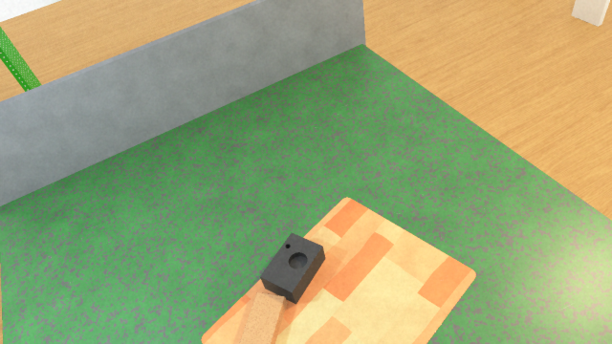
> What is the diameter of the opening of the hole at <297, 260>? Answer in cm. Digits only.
3.4
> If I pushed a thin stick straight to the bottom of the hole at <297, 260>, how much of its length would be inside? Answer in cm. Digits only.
1.2
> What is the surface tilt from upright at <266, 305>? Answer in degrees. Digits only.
90
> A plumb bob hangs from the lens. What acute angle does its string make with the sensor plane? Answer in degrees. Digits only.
46
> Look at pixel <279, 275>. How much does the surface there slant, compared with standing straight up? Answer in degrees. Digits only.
90
